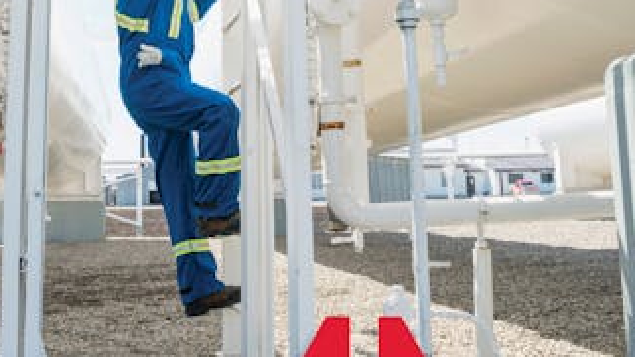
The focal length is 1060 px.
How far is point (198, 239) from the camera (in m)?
4.736
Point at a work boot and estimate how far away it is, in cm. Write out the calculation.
Location: (213, 300)
Opposite edges: (186, 310), (239, 292)
Apparent size = sqrt((239 - 186)^2 + (310 - 292)^2) = 56 px
True size: about 24.9 cm
Distance from the camera = focal length * true size / apparent size = 1060 * 24.9 / 56 = 471.3 cm
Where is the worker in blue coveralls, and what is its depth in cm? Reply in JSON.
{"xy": [174, 85], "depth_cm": 462.1}
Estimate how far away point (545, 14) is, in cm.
580.7
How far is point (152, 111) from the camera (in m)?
4.668
